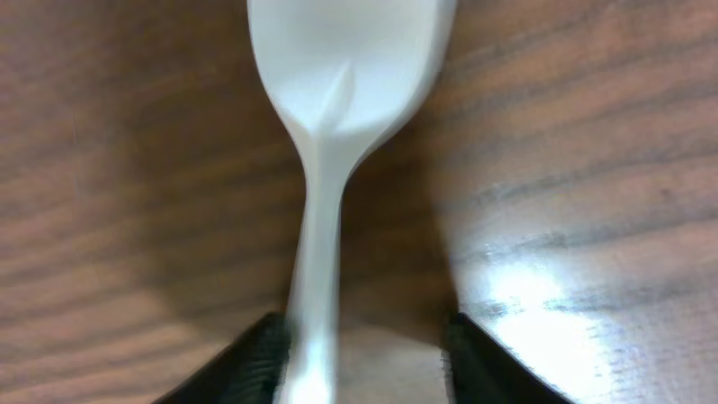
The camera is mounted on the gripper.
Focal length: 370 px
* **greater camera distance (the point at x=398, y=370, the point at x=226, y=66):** point at x=398, y=370
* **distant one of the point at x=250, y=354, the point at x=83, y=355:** point at x=83, y=355
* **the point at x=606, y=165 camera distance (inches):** 3.2
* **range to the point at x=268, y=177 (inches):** 3.4
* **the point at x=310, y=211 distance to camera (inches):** 3.4
